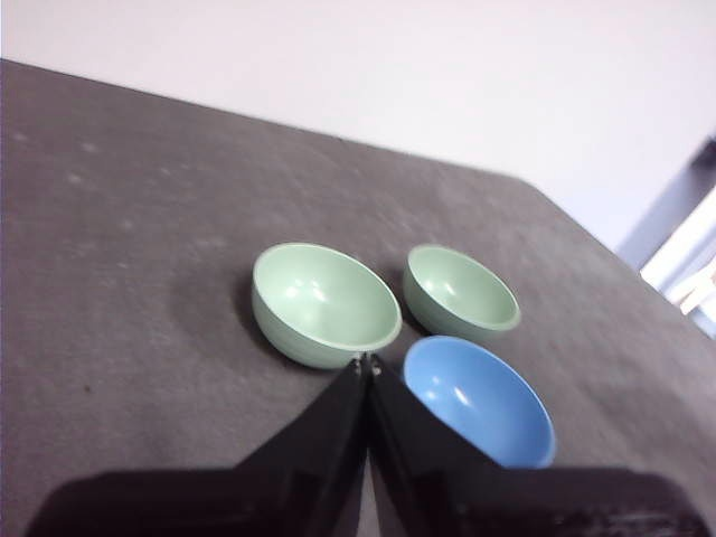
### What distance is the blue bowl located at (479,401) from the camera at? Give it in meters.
Around 0.472 meters.

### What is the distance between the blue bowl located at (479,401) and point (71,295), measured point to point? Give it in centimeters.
Around 35.7 centimeters.

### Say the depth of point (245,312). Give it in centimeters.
Around 46.3 centimeters.

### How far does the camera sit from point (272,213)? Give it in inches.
Around 24.5 inches.

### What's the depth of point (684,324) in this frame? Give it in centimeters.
Around 92.0 centimeters.

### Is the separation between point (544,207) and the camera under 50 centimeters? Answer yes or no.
No.

